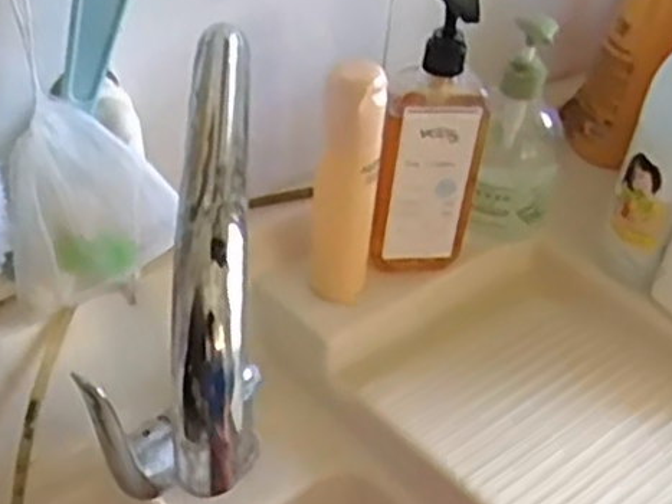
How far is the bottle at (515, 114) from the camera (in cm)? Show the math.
Opposite edges: (542, 14), (508, 240)
Physical size ~ 16.5 cm
Size in pixels = sqrt((542 - 508)**2 + (240 - 14)**2) = 229 px
Focal length ~ 940 px
Distance = focal length * physical size / size in pixels = 940 * 16.5 / 229 = 67.7 cm
